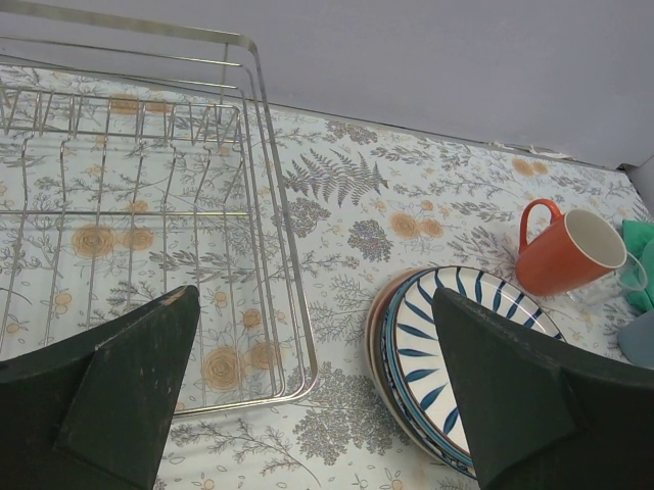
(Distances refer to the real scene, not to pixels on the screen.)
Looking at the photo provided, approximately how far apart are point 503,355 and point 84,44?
0.59m

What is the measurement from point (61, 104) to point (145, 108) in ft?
0.30

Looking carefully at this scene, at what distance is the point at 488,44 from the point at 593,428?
1.981 feet

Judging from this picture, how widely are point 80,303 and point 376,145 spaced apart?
0.43 metres

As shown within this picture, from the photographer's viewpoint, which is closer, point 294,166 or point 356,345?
point 356,345

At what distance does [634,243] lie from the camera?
0.61 m

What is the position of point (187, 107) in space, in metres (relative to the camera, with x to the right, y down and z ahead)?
(-0.173, -0.185, 0.524)

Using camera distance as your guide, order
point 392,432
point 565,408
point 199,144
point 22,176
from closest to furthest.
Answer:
point 565,408, point 392,432, point 22,176, point 199,144

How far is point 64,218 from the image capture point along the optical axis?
1.299ft

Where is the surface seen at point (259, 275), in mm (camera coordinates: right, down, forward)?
(-63, 28, 423)

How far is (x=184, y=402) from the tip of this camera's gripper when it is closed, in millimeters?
250

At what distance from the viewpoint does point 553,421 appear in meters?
0.07

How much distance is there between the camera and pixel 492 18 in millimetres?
515

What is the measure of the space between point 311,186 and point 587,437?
0.46m

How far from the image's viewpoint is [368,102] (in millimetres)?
612

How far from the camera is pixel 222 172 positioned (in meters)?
0.48

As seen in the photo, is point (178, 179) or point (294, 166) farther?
point (294, 166)

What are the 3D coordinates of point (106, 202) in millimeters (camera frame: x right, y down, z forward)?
(-224, -49, 420)

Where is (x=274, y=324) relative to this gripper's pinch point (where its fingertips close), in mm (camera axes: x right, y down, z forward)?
(-43, 57, 247)

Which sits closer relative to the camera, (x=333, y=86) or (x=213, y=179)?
(x=213, y=179)

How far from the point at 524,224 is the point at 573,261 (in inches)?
3.50

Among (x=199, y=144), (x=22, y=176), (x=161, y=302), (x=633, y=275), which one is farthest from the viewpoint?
(x=633, y=275)

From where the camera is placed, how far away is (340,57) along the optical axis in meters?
0.55

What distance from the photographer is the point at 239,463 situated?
32.8cm

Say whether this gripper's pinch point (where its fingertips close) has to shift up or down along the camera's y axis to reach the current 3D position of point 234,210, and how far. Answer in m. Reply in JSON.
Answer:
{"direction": "up", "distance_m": 0.061}

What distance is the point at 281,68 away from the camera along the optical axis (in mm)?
554

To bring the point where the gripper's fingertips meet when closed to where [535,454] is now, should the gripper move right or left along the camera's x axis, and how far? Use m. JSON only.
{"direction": "right", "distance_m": 0.045}
